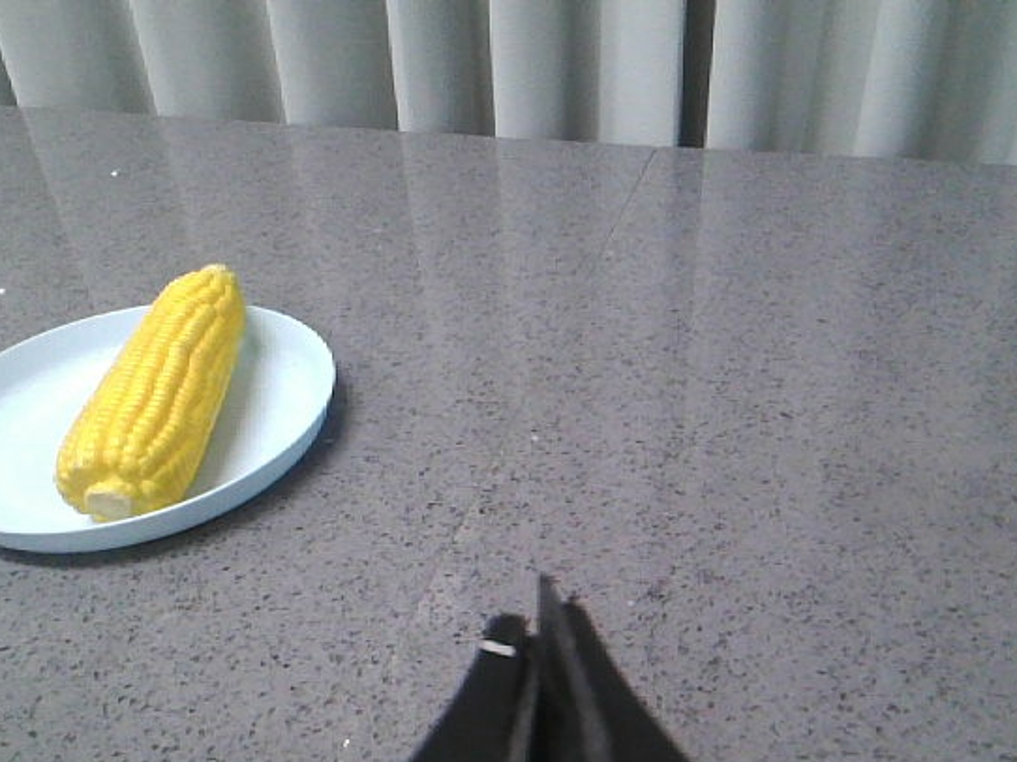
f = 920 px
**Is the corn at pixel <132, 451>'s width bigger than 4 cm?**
yes

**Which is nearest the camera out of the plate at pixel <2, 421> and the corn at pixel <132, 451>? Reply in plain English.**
Comparing how far the plate at pixel <2, 421> and the corn at pixel <132, 451> are from the camera, the nearer is the corn.

